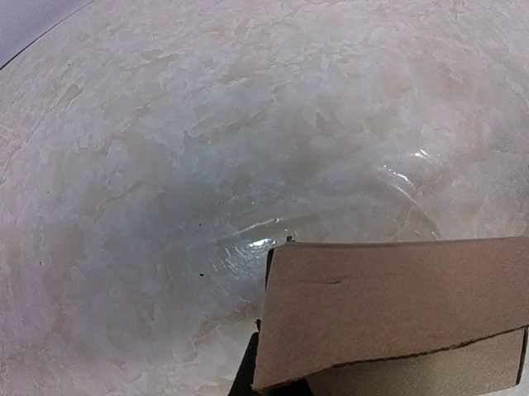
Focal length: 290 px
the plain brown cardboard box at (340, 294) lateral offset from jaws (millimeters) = right by 18
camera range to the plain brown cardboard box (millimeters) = 72
